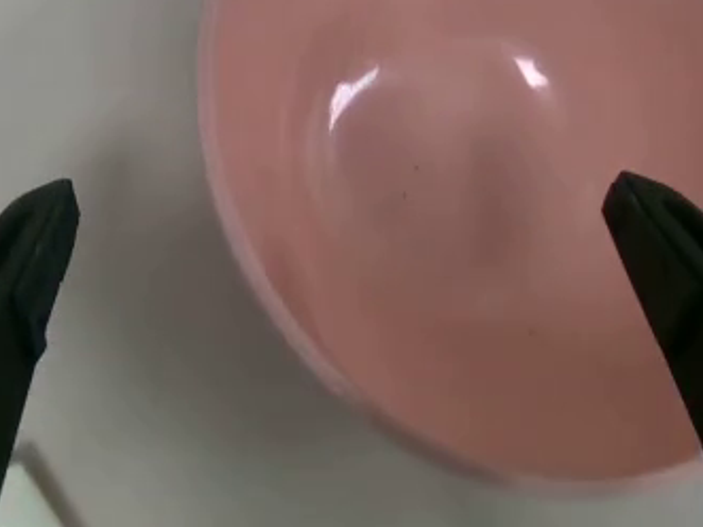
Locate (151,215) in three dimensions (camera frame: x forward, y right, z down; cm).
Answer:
(19.4, -5.7, -1.4)

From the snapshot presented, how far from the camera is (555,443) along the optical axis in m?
0.152

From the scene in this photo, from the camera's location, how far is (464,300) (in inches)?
7.91

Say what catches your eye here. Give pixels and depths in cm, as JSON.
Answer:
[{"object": "pink bowl", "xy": [534, 171], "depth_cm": 21.4}]

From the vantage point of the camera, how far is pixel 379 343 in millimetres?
177

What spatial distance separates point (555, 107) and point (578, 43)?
0.019 metres

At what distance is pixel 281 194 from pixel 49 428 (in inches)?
3.42

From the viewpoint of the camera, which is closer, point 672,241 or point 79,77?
point 672,241

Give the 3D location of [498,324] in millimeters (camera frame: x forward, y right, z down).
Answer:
(195, 40, 16)

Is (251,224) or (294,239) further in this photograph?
(294,239)

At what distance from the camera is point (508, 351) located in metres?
0.185

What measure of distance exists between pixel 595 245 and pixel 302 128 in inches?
3.54

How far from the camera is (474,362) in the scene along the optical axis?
0.180 m

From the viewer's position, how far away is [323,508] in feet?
0.657

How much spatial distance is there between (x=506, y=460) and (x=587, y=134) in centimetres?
10.9

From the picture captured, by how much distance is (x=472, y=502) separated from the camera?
21.4cm

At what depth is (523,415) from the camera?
161 mm
